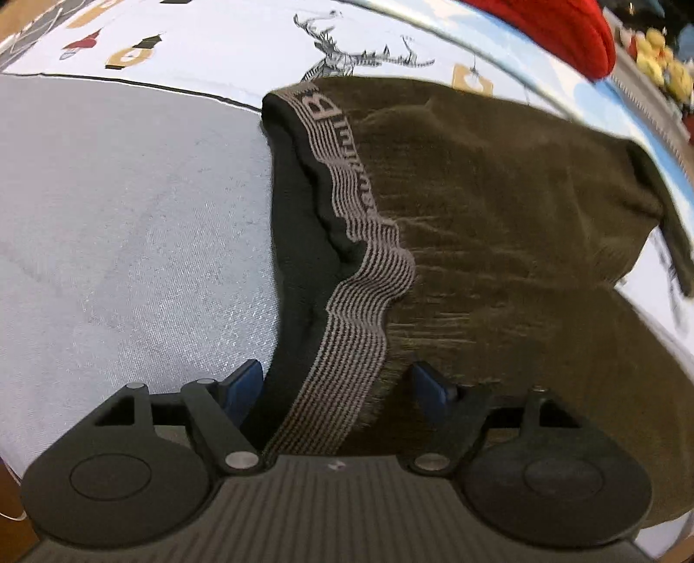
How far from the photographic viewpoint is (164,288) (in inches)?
8.27

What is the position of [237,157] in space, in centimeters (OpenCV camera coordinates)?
(-8.8, -11.4, 25.5)

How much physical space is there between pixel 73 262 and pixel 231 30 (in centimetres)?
36.5

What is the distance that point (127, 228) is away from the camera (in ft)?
0.711

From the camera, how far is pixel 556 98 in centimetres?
44.6

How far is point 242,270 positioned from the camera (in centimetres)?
22.6

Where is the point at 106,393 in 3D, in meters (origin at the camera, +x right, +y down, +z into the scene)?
(-0.165, 0.075, 0.177)

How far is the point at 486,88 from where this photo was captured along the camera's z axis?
0.384 metres

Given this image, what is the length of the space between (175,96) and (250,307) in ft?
0.817

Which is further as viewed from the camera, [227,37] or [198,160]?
[227,37]

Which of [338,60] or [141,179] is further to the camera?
[338,60]

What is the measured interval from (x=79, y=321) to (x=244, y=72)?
30.5 centimetres

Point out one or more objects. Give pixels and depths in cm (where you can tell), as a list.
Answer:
- grey sheet [129,225]: 21.8 cm
- printed cover [243,47]: 31.2 cm
- pants [498,242]

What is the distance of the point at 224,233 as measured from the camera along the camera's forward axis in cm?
23.2

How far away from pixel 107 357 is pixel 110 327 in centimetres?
2.2

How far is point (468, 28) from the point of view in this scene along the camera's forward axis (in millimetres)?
463

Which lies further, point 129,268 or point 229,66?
point 229,66

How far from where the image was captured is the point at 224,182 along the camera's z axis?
0.245m
